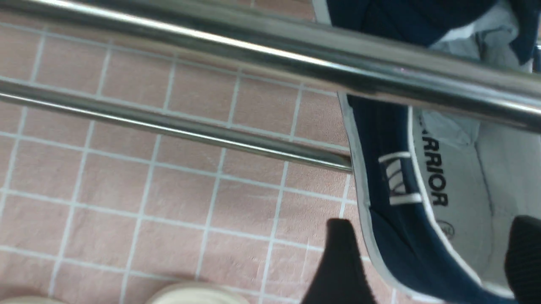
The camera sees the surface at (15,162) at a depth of 11.2in.
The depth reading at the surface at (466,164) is 6.8in.
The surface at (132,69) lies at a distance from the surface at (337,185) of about 7.2in.
